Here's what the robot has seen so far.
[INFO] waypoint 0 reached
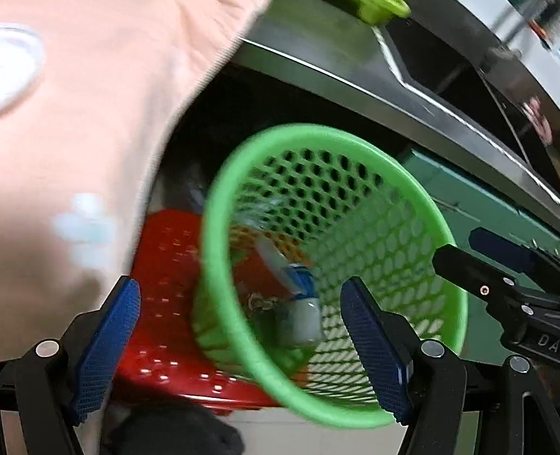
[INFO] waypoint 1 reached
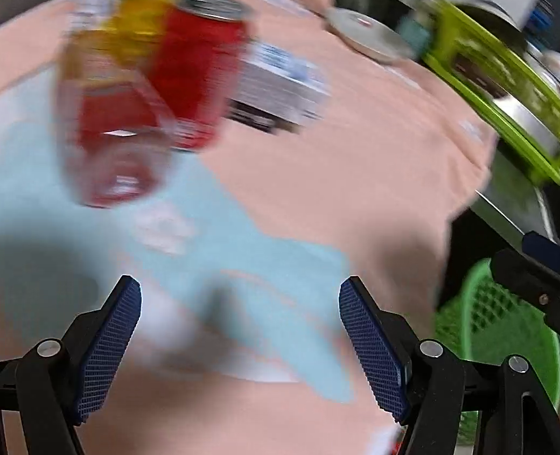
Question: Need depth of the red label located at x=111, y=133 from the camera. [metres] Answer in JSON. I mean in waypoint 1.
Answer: {"answer_m": 0.150}

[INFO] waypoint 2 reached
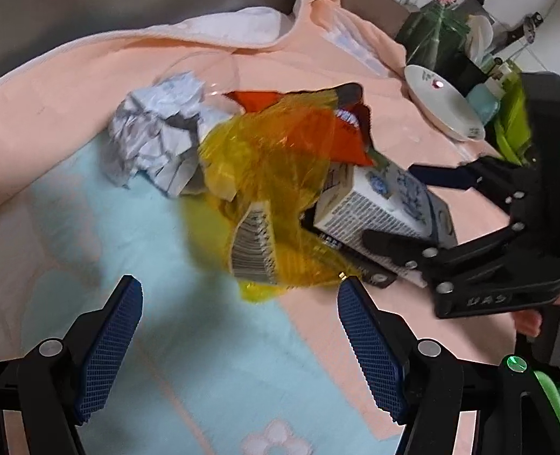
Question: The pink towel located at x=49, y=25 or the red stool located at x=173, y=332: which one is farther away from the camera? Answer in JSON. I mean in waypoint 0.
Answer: {"answer": "red stool"}

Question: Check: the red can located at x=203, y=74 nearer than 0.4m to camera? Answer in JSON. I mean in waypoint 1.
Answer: {"answer": true}

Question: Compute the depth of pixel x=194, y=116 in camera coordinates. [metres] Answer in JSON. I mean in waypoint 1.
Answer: {"answer_m": 0.213}

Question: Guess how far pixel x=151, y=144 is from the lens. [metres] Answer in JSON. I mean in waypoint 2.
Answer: {"answer_m": 0.135}

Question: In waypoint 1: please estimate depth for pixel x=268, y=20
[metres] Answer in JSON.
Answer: {"answer_m": 0.465}

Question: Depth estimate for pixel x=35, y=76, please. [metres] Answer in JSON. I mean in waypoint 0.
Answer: {"answer_m": 0.154}

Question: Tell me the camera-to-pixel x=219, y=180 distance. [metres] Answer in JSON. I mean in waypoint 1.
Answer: {"answer_m": 0.246}

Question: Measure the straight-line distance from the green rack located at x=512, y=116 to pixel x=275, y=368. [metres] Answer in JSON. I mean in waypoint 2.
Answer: {"answer_m": 0.581}

